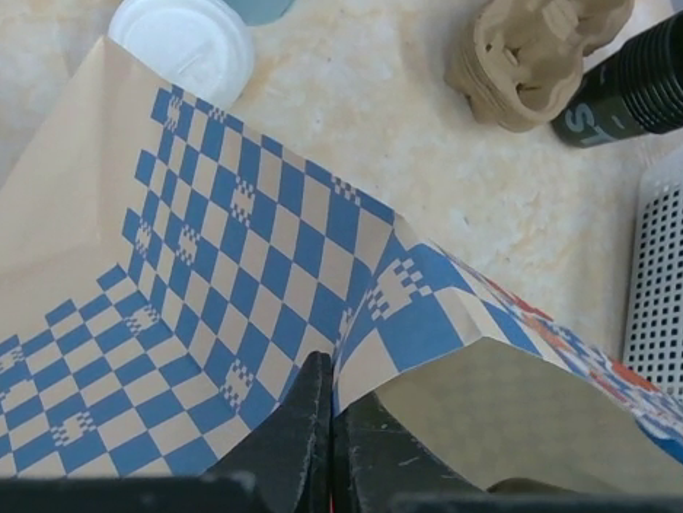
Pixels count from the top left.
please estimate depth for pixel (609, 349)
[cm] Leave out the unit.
62.3
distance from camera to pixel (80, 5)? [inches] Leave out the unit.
17.3
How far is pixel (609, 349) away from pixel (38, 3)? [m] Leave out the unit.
0.573
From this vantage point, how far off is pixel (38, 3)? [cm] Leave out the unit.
42.7
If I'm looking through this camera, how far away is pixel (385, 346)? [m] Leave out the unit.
0.125
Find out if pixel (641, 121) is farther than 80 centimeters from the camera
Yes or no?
no
